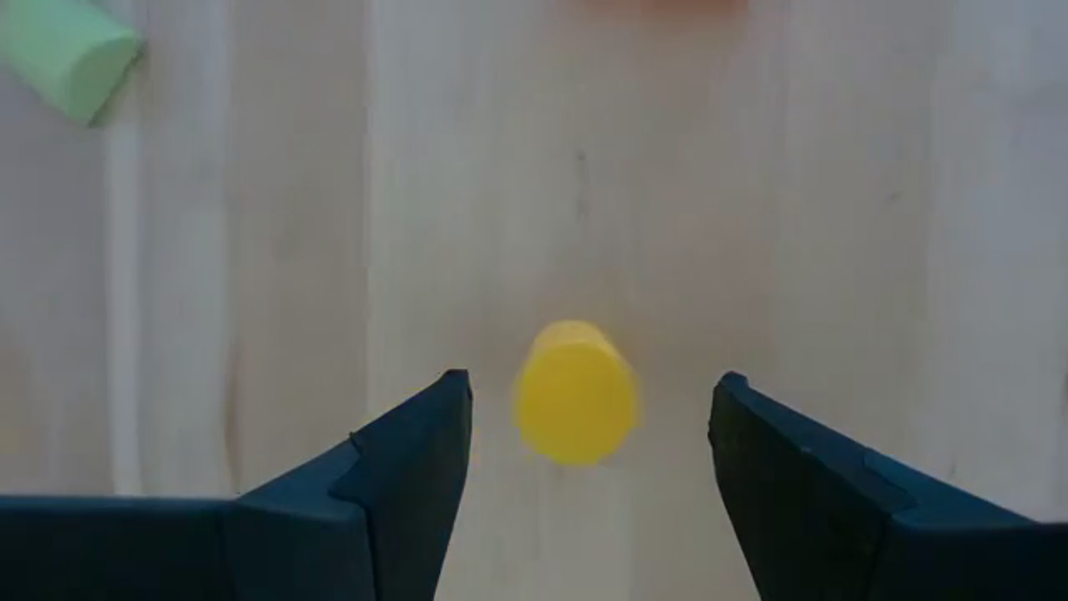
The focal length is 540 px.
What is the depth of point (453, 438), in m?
0.089
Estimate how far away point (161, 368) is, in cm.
19.0
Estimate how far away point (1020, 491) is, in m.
0.177
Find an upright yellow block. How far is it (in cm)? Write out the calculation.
Position in the image: (574, 393)
Edge pixels: (514, 393), (638, 393)
Apparent size = 638 - 514 = 124 px
Physical size: about 2.8 cm
Distance from the camera = focal length * physical size / apparent size = 540 * 2.8 / 124 = 12.2 cm
